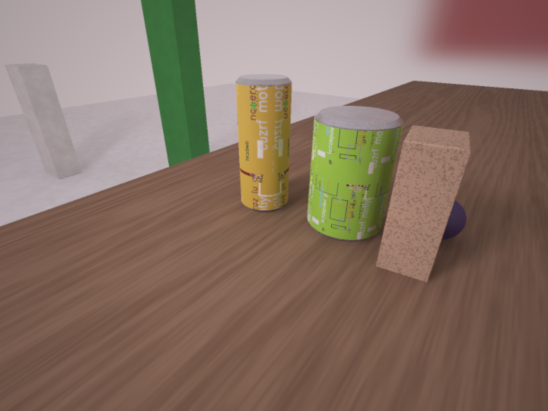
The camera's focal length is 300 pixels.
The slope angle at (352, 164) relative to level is 90°.
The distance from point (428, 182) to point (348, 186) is 2.6 inches.
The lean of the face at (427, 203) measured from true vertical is 0°.
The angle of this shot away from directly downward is 61°.
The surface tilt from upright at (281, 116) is 0°.
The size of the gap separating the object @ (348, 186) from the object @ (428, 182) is 0.3 inches.
